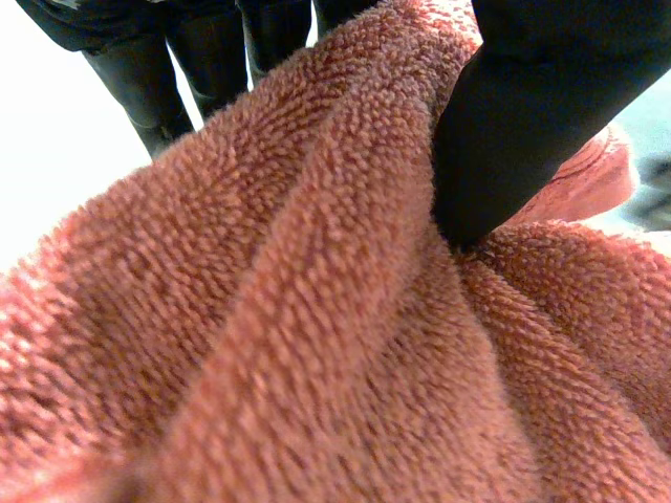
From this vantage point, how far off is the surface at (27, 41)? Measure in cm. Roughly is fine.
57 centimeters
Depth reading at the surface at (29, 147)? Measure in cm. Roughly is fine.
53 centimeters
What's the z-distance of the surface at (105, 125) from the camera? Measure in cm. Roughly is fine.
58 centimeters
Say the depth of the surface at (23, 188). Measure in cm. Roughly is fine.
52 centimeters
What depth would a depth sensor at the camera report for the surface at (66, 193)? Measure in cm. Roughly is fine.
54 centimeters
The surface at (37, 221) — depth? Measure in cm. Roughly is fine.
52 centimeters
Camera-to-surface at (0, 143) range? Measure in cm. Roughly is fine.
52 centimeters
